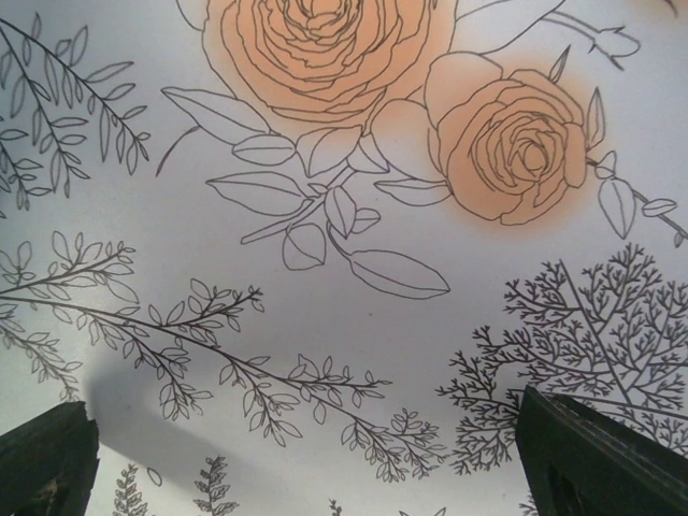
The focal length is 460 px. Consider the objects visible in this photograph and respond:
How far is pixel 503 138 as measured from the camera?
8.5 cm

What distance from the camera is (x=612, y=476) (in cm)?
7.5

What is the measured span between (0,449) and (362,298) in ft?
0.216

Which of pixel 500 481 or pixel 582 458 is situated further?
pixel 500 481

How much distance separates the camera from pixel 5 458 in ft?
0.216

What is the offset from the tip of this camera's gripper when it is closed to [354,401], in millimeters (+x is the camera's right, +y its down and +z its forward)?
(8, -4, 3)

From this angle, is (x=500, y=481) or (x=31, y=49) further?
(x=500, y=481)

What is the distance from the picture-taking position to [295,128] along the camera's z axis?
0.268 feet

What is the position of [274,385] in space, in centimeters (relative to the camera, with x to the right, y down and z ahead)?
(-1.5, 2.7, 9.5)

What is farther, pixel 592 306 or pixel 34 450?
pixel 592 306

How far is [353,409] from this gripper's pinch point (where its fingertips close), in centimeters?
0.9

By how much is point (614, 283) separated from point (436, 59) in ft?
0.181

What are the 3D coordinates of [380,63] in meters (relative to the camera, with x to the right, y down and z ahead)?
(0.006, -0.033, 0.080)

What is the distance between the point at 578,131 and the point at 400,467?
0.077 metres

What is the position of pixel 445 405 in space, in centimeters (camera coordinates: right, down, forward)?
(2.1, 3.1, 9.9)

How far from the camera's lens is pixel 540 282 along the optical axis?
93mm

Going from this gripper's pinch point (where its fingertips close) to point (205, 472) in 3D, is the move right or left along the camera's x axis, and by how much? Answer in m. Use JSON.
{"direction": "left", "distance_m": 0.025}

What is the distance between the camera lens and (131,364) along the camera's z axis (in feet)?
0.302

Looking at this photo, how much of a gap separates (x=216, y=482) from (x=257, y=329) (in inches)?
1.54

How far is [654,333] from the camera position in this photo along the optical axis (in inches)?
3.84

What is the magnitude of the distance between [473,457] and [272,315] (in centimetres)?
5.5

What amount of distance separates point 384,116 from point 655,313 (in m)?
0.067

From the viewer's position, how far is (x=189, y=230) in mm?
85

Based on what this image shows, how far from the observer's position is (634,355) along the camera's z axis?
0.099 metres

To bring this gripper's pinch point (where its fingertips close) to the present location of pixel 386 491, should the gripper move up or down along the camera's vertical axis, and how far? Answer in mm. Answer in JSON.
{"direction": "down", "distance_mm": 18}
